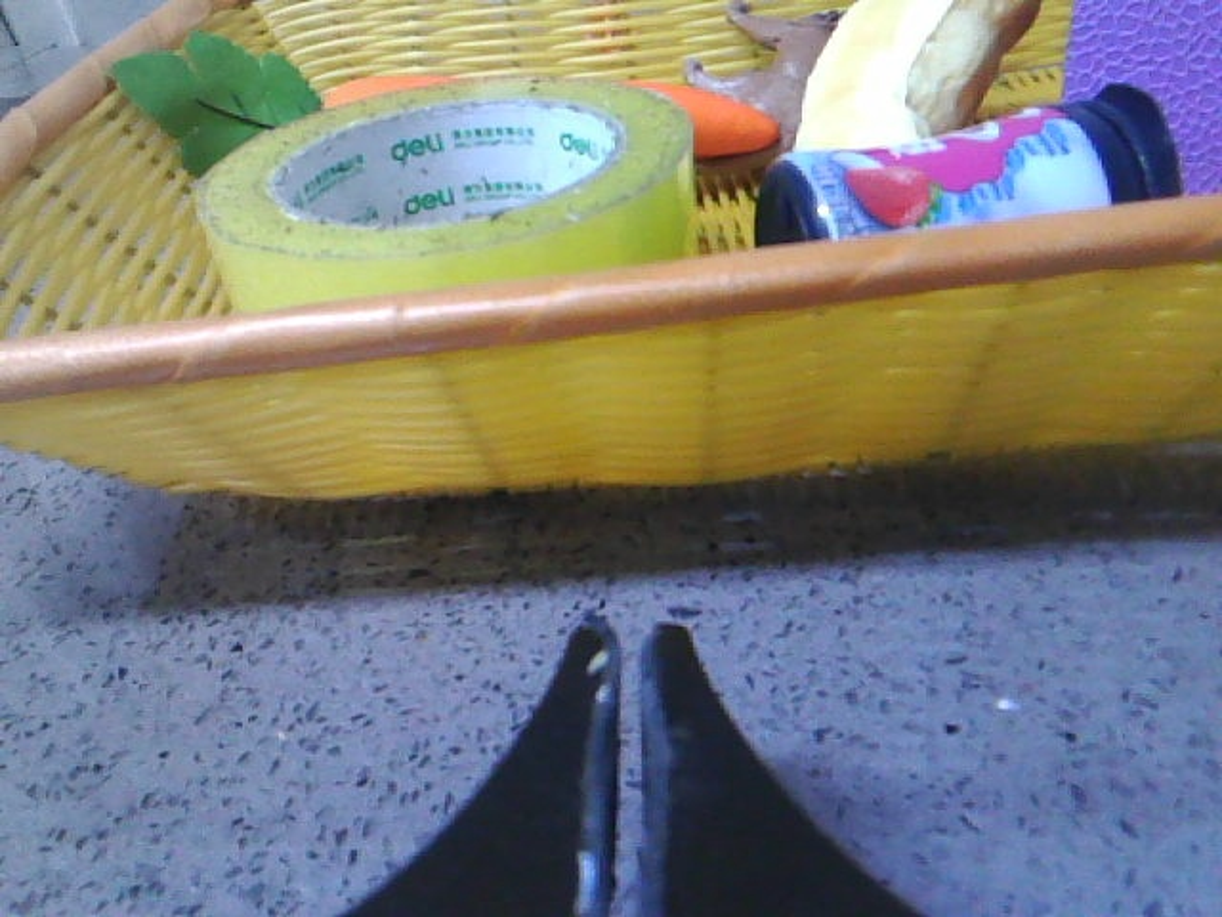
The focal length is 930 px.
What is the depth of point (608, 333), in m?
0.136
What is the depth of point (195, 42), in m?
0.289
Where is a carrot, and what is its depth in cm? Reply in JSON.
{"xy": [732, 128], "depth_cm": 29.6}
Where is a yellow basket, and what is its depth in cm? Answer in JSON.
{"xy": [722, 363], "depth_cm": 14.6}
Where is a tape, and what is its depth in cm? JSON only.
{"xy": [493, 180], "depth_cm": 25.6}
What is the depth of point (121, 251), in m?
0.237
